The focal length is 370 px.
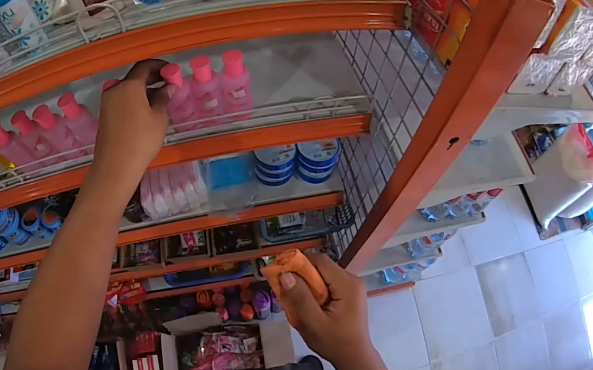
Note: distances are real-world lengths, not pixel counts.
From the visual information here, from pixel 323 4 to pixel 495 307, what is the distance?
178.7cm

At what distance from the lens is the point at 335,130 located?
0.530 meters

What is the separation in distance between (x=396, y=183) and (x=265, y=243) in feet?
1.438

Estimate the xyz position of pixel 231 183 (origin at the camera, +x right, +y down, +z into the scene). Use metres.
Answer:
(-0.130, -0.003, 0.722)

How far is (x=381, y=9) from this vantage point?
36.0cm

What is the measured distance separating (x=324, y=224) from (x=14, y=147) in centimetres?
74.4

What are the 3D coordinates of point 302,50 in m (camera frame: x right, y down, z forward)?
(0.017, -0.228, 0.588)

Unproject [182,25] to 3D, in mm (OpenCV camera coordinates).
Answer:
(-103, -164, 325)

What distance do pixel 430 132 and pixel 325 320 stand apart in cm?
26.7

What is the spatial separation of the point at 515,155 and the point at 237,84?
0.640 metres

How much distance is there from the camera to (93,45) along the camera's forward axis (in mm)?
308

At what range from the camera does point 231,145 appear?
508 mm

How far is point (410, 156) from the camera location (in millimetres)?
508

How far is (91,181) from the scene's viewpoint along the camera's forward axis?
32.7cm

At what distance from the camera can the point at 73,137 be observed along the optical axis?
16.83 inches

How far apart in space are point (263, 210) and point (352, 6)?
0.449 metres

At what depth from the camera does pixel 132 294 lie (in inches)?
41.68

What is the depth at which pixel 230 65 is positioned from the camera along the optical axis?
423 mm
